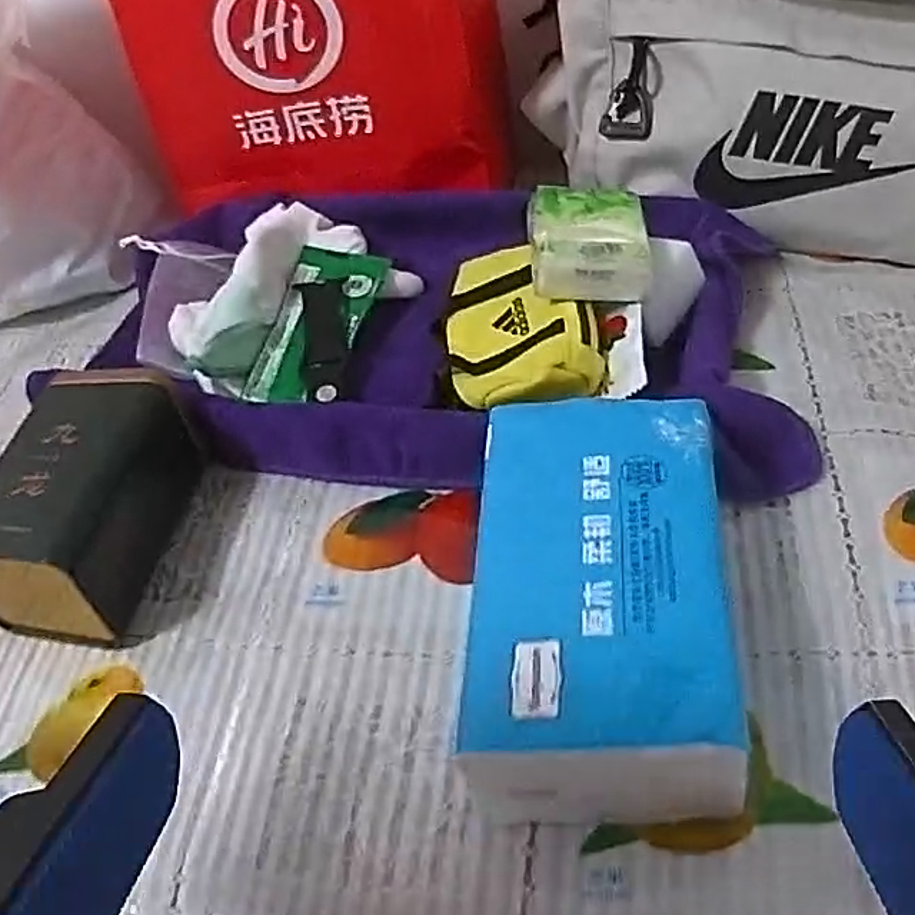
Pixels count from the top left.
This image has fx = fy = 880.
* **estimated width of the blue box @ (604, 676) (mm):** 83
* **the whole Nike bag @ (865, 115) distance from viewpoint (mm):** 446
* **distance camera to the purple towel @ (382, 438) (mm):** 393
